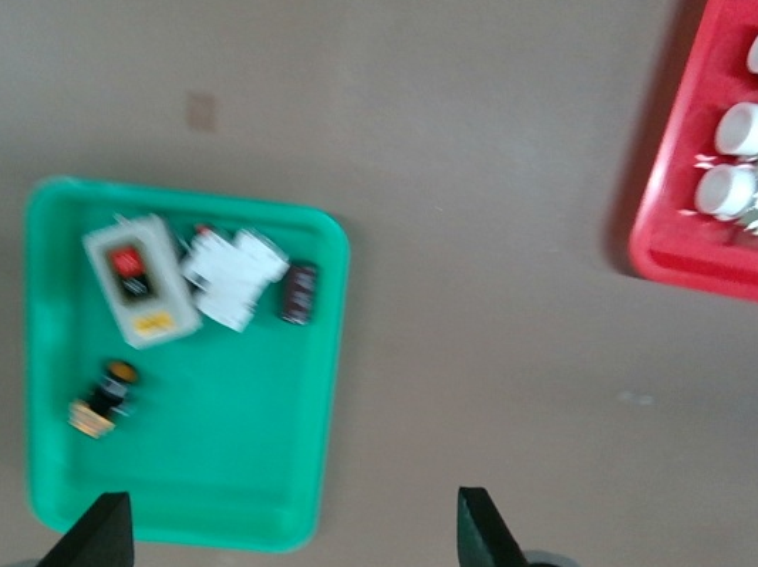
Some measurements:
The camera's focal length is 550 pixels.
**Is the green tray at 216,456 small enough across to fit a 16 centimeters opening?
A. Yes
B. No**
B

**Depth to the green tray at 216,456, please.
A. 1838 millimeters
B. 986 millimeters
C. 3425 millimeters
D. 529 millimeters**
D

